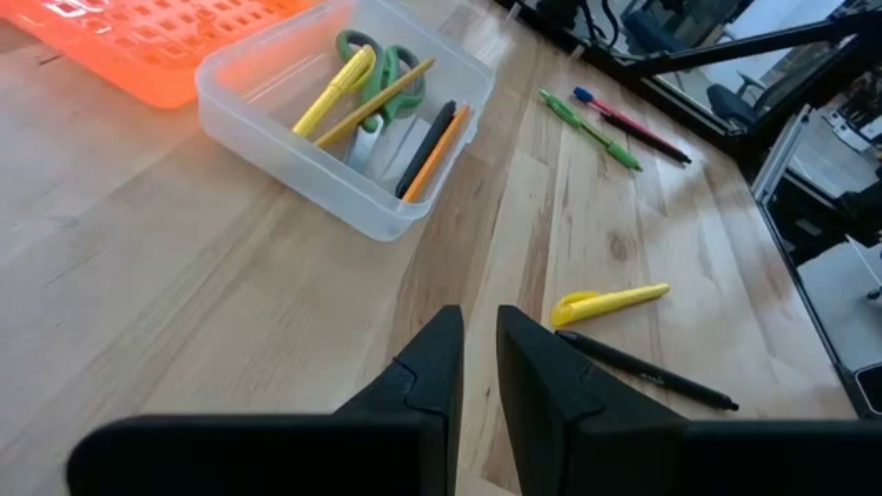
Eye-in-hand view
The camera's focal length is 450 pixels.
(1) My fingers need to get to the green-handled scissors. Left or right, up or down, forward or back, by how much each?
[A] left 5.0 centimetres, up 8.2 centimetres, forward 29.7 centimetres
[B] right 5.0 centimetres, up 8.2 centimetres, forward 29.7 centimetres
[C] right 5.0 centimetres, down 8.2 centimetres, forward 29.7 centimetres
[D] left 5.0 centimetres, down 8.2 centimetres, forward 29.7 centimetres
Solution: [A] left 5.0 centimetres, up 8.2 centimetres, forward 29.7 centimetres
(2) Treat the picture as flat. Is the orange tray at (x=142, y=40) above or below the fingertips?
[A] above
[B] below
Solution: [A] above
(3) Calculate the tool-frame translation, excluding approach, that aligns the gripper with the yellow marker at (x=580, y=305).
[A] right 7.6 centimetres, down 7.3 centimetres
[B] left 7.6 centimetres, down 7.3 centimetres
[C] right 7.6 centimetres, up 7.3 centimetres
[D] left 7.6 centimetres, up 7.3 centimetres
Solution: [A] right 7.6 centimetres, down 7.3 centimetres
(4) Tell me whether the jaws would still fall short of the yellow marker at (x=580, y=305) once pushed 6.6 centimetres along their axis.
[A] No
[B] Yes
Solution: [B] Yes
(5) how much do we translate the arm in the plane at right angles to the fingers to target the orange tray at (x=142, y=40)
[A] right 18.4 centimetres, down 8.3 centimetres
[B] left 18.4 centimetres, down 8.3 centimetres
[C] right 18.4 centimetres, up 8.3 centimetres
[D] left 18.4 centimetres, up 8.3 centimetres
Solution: [D] left 18.4 centimetres, up 8.3 centimetres
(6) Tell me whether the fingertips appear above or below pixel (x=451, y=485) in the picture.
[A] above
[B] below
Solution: [A] above
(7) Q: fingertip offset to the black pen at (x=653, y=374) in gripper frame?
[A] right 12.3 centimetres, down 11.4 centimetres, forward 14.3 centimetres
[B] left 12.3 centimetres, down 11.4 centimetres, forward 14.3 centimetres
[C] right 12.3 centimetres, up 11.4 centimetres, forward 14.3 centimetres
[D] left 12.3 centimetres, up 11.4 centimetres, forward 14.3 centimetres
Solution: [A] right 12.3 centimetres, down 11.4 centimetres, forward 14.3 centimetres
